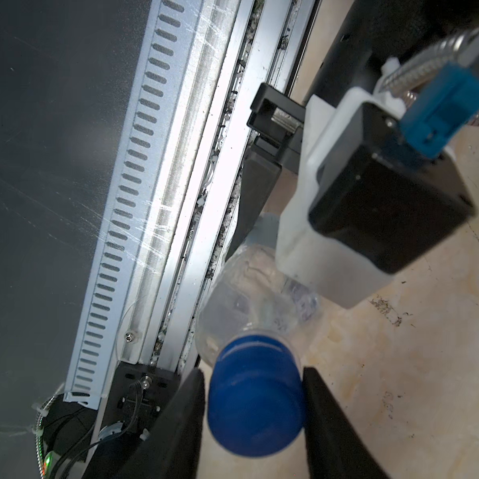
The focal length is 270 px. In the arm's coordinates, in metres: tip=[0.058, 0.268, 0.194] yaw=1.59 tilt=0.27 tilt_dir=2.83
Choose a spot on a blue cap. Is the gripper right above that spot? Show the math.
Blue cap: at (256, 408)
Spot straight below the gripper: (255, 388)
Error right in the image ≈ -0.002 m
Error up in the image ≈ 0.006 m, ignoring height (the point only appears below the landing spot because of the viewpoint)
Image right, in the arm's axes = (cos(yaw), sin(yaw)) = (cos(1.59), sin(1.59)) = (-0.019, 1.000)
Image up, in the arm's axes = (-sin(yaw), cos(yaw)) = (-1.000, -0.019)
Move = error right × image right + error up × image up = -0.002 × (-0.019, 1.000) + 0.006 × (-1.000, -0.019) = (-0.006, -0.002) m
Goal = tip + move = (0.058, 0.268) + (-0.006, -0.002) = (0.052, 0.266) m
Length of the move = √((-0.006)² + (-0.002)²) = 0.006 m
Lined up (within 0.02 m)? 0.006 < 0.02, so yes
